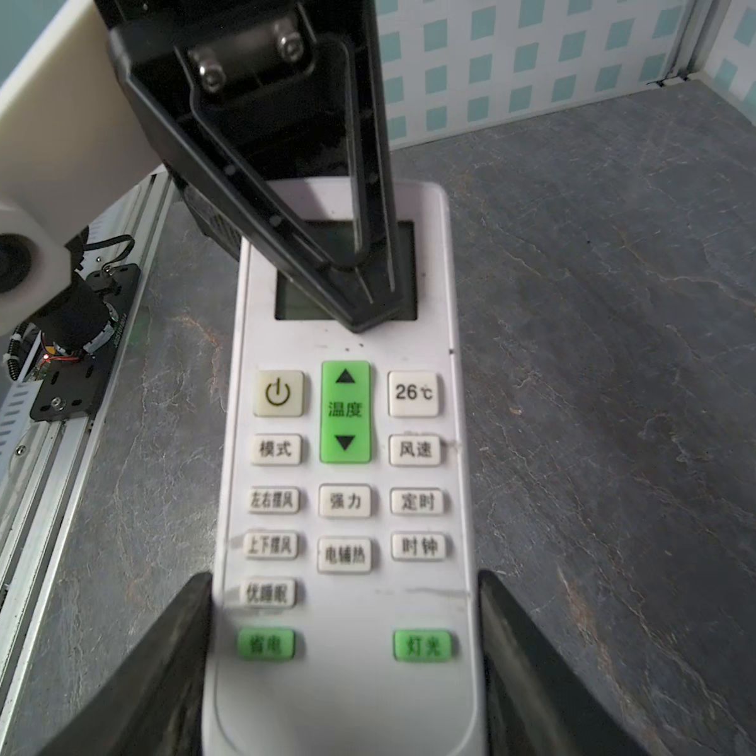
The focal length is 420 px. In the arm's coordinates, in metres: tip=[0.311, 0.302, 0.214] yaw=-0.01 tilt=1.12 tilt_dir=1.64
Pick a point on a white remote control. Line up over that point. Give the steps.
White remote control: at (344, 654)
Spot straight below the gripper: (339, 603)
Error right in the image ≈ 0.003 m
Error up in the image ≈ -0.010 m
Image right, in the arm's axes = (cos(yaw), sin(yaw)) = (cos(-0.01), sin(-0.01)) = (1.000, -0.010)
Image up, in the arm's axes = (-sin(yaw), cos(yaw)) = (0.010, 1.000)
Move = error right × image right + error up × image up = 0.003 × (1.000, -0.010) + (-0.010) × (0.010, 1.000) = (0.003, -0.010) m
Goal = tip + move = (0.311, 0.302) + (0.003, -0.010) = (0.314, 0.292) m
Length of the move = √(0.003² + (-0.010)²) = 0.010 m
Lined up already (within 0.02 m)? 0.010 < 0.02, so yes
